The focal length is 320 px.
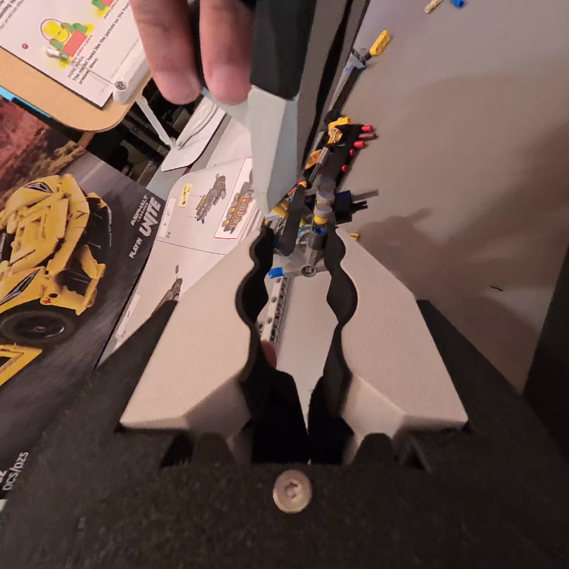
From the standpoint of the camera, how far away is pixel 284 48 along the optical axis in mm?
79

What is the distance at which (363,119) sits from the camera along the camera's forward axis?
26.9cm

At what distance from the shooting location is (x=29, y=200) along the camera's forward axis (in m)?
0.366

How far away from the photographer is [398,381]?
0.071m

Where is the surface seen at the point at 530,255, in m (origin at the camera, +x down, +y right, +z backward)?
(-0.013, 0.114, -0.141)

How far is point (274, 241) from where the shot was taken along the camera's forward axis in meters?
0.139

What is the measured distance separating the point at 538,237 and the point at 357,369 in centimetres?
12.9

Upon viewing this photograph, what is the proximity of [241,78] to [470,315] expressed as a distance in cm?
13.9

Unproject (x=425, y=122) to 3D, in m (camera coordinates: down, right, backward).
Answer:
(-0.117, 0.102, -0.219)

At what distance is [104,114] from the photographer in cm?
42.4

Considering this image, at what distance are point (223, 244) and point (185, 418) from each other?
0.872 ft

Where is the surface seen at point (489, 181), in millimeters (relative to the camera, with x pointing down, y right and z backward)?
(-58, 114, -169)

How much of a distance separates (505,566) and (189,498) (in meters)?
0.045

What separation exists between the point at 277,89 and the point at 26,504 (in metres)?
0.105

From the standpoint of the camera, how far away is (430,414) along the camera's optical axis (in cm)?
6.5

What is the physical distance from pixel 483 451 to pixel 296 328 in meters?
0.163

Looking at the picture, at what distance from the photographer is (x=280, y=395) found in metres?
0.201

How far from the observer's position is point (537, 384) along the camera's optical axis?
0.359 feet
